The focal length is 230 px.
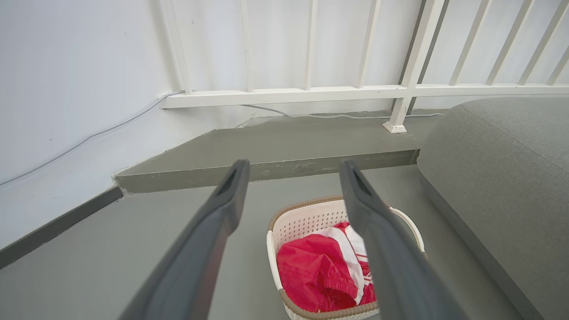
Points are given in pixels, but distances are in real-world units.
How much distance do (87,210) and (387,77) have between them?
49.50 inches

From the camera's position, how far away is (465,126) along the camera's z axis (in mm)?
514

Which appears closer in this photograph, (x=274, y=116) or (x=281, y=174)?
(x=281, y=174)

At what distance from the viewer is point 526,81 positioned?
902 mm

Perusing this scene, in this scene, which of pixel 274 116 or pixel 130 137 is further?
pixel 274 116

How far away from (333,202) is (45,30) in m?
0.710

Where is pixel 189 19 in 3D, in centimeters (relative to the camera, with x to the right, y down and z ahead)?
(-28.4, -42.1, 65.1)

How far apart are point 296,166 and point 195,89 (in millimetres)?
437

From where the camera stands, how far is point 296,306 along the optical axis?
1.111 ft

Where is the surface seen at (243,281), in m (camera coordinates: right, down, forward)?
(-0.091, 0.273, 0.506)

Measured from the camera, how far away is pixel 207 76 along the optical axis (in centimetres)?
78.5

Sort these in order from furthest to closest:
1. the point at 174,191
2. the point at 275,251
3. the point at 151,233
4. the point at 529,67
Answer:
1. the point at 529,67
2. the point at 174,191
3. the point at 151,233
4. the point at 275,251

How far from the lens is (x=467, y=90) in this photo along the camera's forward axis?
2.803ft

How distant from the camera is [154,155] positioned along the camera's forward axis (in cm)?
74.2

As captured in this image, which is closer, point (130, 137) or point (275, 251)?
point (275, 251)

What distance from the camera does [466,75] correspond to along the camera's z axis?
93.6cm

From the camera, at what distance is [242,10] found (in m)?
0.589

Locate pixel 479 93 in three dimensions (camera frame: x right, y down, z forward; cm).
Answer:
(80.5, -27.5, 88.0)

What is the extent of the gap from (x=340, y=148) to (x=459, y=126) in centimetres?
35.9

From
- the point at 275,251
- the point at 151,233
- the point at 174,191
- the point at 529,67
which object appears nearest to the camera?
the point at 275,251

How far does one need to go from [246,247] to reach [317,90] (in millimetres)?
533

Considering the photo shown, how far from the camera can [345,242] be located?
49.7cm

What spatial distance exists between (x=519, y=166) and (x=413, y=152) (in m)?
0.420
